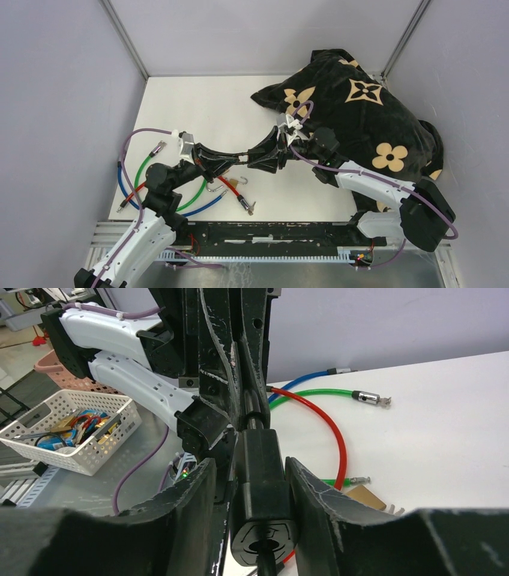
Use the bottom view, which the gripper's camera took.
What's the distance between the gripper's fingertips and the black lock barrel @ (261, 492), in cm?
About 4.8 cm straight-line.
